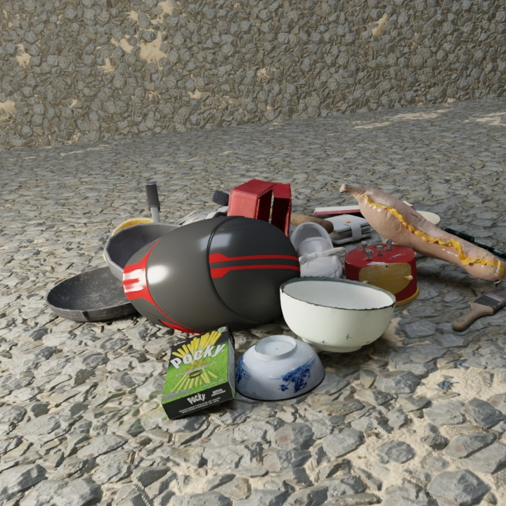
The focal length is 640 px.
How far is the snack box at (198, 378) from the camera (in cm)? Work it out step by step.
Edges: (227, 327), (170, 419)
Real size across the view: about 13.5 cm
Apparent size = sqrt((227 - 170)^2 + (419 - 327)^2) = 108 px
Depth = focal length * real size / apparent size = 640 * 13.5 / 108 = 80.0 cm
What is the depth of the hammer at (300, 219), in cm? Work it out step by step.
Edges: (212, 195), (331, 229)
Real size across the view: about 25.6 cm
Apparent size = sqrt((331 - 212)^2 + (229 - 195)^2) = 124 px
Depth = focal length * real size / apparent size = 640 * 25.6 / 124 = 132.1 cm
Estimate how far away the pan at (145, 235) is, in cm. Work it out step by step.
Edges: (153, 182), (118, 279)
Real size across the view: about 17.9 cm
Apparent size = sqrt((153 - 118)^2 + (279 - 182)^2) = 103 px
Depth = focal length * real size / apparent size = 640 * 17.9 / 103 = 111.2 cm
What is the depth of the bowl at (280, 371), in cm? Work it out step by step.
Edges: (236, 368), (324, 368)
Real size across the view: about 11.0 cm
Apparent size = 324 - 236 = 88 px
Depth = focal length * real size / apparent size = 640 * 11.0 / 88 = 80.0 cm
